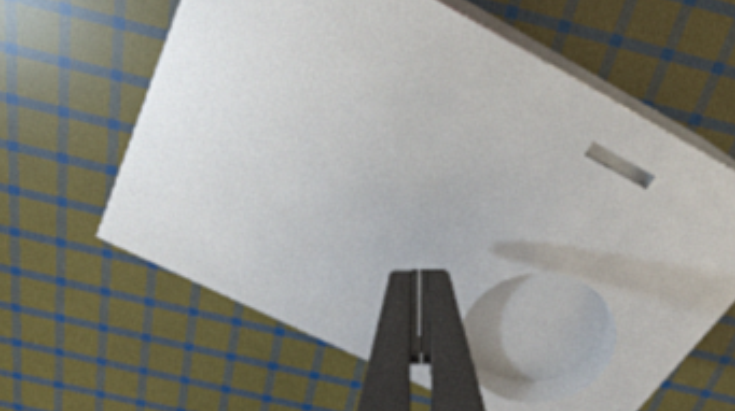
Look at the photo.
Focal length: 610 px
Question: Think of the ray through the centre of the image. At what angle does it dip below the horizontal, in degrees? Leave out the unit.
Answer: 67

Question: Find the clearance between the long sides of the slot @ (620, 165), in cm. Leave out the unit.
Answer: 0.5

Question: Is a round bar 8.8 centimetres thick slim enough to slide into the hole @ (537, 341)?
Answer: nope

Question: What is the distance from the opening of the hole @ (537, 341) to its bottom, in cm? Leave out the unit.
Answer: 1.1

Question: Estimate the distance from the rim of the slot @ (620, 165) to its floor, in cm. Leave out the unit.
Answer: 0.6

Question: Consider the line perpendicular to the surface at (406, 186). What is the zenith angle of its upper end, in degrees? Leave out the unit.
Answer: 0

